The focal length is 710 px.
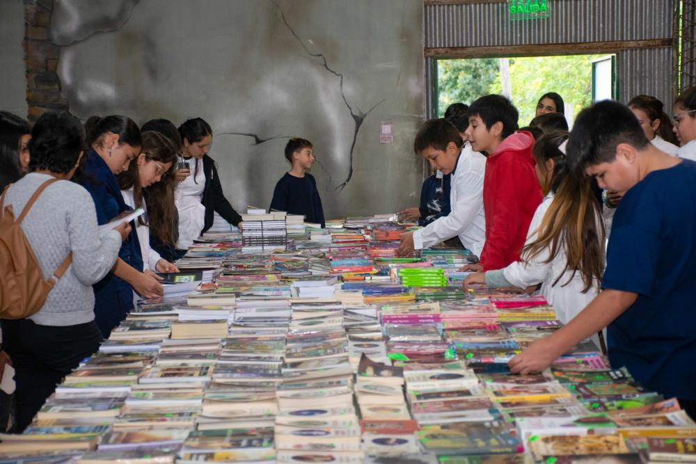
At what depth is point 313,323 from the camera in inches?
100

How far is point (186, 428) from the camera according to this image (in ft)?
5.55

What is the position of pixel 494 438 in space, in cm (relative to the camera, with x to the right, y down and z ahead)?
(32, 46, 157)

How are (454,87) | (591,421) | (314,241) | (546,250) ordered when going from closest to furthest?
(591,421), (546,250), (314,241), (454,87)

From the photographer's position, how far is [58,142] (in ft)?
8.07

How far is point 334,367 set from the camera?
203cm

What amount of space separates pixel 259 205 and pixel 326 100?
1.38 m

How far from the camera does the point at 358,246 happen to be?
4484 millimetres

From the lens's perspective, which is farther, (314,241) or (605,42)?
(605,42)

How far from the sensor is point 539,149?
2873 millimetres

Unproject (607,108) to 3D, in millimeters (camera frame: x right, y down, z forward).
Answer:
(668, -319, 1836)

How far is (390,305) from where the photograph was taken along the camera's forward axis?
2.78 meters

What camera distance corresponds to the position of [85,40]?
7848 millimetres

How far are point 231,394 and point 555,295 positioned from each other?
1443mm

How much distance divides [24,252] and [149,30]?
605 centimetres

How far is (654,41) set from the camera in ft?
24.2

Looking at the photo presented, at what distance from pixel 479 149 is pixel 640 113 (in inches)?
54.2

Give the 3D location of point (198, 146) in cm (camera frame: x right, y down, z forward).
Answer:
(-112, -64, 530)

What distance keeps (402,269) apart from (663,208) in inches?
66.8

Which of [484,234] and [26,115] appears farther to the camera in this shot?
[26,115]

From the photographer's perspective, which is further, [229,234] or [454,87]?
[454,87]

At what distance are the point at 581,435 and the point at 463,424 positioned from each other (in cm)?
26

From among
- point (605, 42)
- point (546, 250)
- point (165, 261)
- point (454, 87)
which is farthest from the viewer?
point (454, 87)
